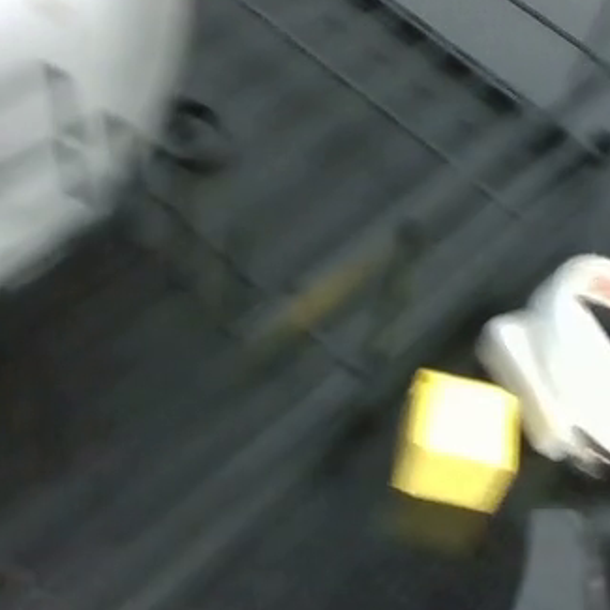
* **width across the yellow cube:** 5.3 cm
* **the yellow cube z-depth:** 46.4 cm
